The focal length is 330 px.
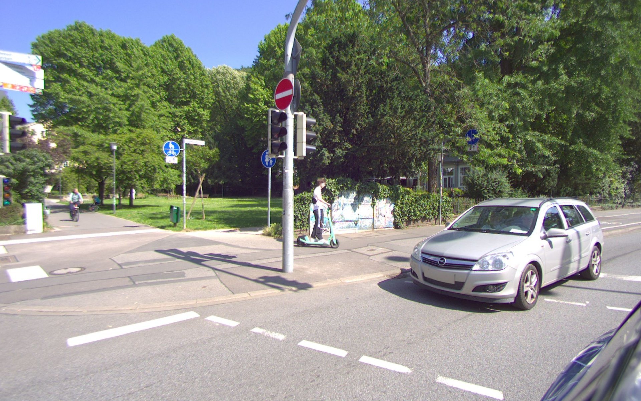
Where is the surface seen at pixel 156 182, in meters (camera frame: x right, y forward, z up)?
(-14.08, 29.30, 1.18)

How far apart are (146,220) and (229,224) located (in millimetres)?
5074

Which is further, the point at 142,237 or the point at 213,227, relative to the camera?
the point at 213,227

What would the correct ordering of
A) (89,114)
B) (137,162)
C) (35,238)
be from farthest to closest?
(89,114) > (137,162) > (35,238)

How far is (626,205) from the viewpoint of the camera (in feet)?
81.6

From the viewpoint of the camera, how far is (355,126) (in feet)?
39.1

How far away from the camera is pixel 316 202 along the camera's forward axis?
30.7 ft

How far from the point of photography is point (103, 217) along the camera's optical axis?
1942 cm

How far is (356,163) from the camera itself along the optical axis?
42.4 ft

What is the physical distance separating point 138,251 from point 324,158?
20.4 ft

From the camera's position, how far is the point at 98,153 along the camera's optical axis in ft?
73.4

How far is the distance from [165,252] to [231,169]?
57664 millimetres

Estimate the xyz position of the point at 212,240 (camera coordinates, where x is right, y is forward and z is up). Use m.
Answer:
(-3.23, 10.31, -1.30)

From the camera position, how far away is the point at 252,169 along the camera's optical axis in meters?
67.4

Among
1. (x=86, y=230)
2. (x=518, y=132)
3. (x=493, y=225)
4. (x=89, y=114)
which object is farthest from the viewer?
(x=89, y=114)

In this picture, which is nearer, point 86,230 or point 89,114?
point 86,230

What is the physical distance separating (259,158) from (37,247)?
681 cm

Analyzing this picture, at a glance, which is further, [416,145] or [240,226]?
[240,226]

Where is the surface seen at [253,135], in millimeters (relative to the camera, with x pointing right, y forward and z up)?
(-11604, 61258, 10885)

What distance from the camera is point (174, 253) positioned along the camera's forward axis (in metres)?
8.27

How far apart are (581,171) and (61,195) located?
6904 cm

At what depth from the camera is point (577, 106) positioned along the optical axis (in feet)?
65.1

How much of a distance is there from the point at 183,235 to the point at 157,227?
3390mm
